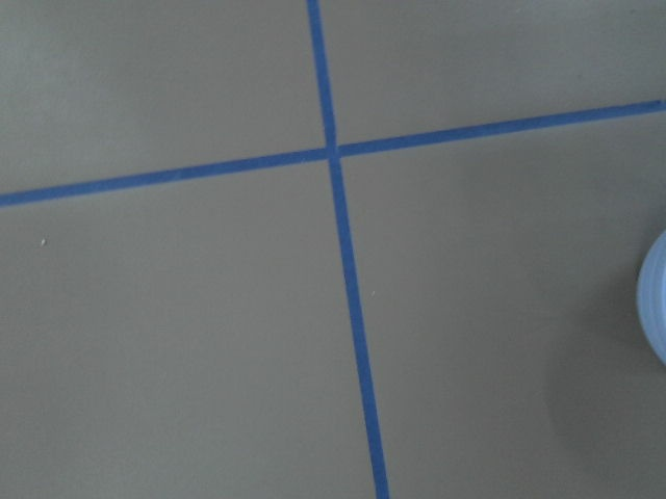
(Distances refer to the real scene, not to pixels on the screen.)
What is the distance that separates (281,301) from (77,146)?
206 mm

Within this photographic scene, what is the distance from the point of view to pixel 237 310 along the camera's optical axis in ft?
1.23

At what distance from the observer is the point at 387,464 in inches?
14.43

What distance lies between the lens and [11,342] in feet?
1.23

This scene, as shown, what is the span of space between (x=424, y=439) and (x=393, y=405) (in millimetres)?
34

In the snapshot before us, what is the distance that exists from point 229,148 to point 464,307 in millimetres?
224

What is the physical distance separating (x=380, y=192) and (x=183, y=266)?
166mm

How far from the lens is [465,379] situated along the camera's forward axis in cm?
37.2

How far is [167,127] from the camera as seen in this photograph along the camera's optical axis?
0.39 meters

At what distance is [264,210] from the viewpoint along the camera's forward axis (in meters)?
0.38

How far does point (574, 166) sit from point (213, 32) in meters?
0.31

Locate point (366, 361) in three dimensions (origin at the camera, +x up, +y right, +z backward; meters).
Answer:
(-0.085, 0.026, -0.373)

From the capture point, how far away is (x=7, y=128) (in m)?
0.39

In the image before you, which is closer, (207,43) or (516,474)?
(516,474)

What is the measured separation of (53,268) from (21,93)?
147 mm

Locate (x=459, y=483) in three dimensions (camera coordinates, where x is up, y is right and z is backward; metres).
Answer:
(-0.176, 0.096, -0.366)

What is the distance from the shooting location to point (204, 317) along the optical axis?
0.38 m

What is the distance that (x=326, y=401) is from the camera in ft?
1.22

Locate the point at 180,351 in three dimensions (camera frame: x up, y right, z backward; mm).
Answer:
(-78, -118, -374)

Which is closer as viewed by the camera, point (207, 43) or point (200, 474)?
point (200, 474)
